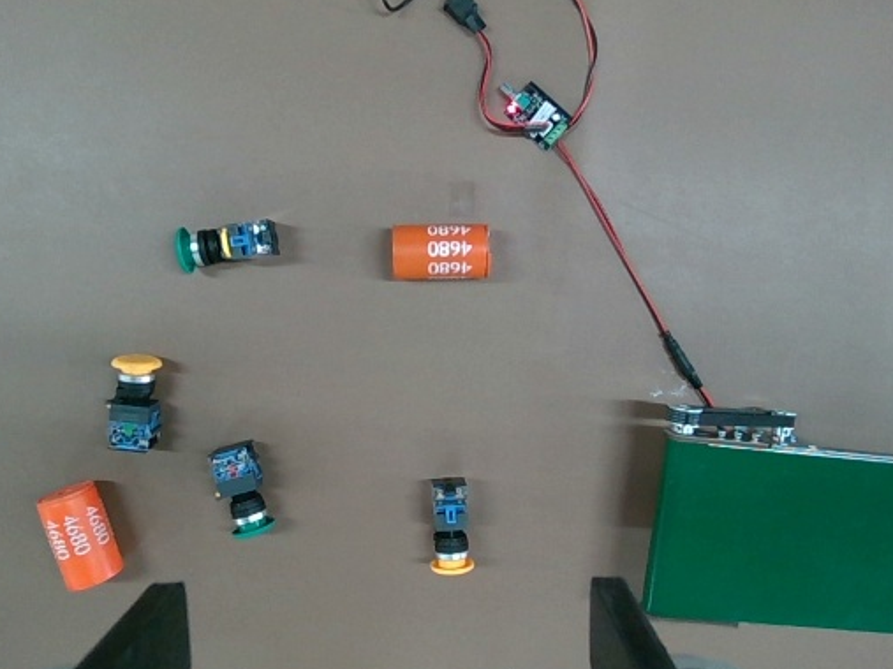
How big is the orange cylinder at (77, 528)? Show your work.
True size ≈ 8.6 cm
Edge pixels: (63, 488), (97, 584)
Size in pixels = √((97 − 63)² + (584 − 488)²) = 102 px
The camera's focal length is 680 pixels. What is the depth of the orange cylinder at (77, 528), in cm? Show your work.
Distance = focal length × true size ÷ size in pixels = 680 × 8.6 ÷ 102 = 57.3 cm
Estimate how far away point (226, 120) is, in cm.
57.1
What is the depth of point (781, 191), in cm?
59.7
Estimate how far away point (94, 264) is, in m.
0.580
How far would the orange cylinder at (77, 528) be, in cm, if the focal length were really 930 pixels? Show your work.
Distance = focal length × true size ÷ size in pixels = 930 × 8.6 ÷ 102 = 78.4 cm
